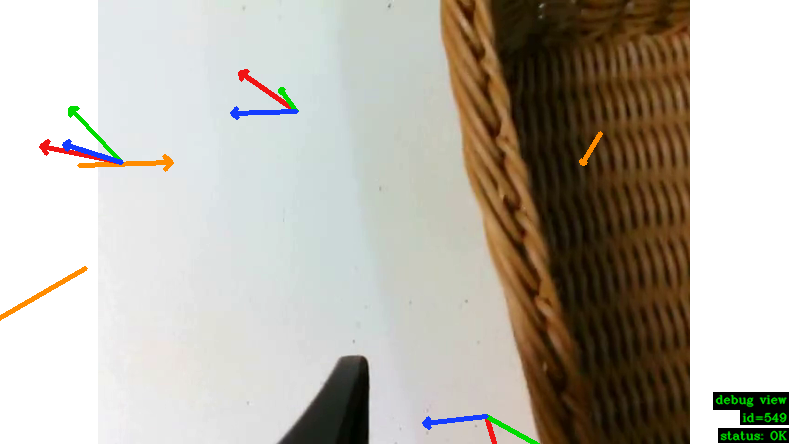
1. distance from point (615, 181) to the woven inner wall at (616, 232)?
22 mm.
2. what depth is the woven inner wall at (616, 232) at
237 mm.
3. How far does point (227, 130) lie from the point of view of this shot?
236 mm.
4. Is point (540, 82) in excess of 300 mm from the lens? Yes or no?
No.
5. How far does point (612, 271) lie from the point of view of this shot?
234 mm.
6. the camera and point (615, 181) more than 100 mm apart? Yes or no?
Yes.
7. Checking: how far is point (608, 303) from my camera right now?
231 mm.
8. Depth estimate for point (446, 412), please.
219 mm.
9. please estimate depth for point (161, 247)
220 mm.
